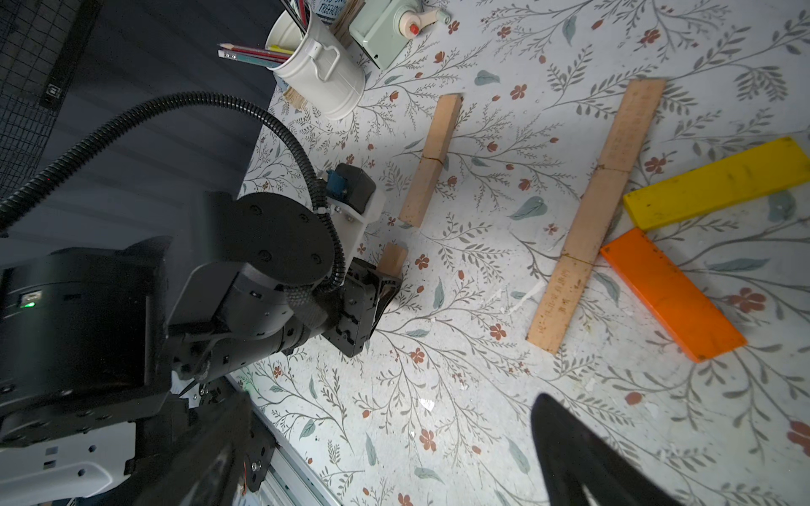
The white pencil cup located at x=320, y=75 lies ahead of the gripper tips, along the gripper axis, by 0.37 m.
The three-plank tan stem located at x=596, y=210 lies ahead of the gripper tips, along the gripper axis, by 0.16 m.
The orange plank located at x=670, y=297 lies ahead of the gripper tips, along the gripper axis, by 0.10 m.
The yellow plank located at x=715, y=188 lies ahead of the gripper tips, along the gripper axis, by 0.14 m.
The alignment correction needed for the yellow plank located at x=715, y=188 in the gripper's own frame is 0.23 m right and 0.03 m up.
In the wrist camera view, aligning the jaws with the white pencil cup located at x=320, y=75 takes a move of 0.10 m left and 0.11 m up.
You point straight at the three-plank tan stem located at x=596, y=210 after moving 0.17 m right and 0.01 m up.
Compared with the fingertips, the orange plank located at x=670, y=297 sits off to the side by 0.20 m right.
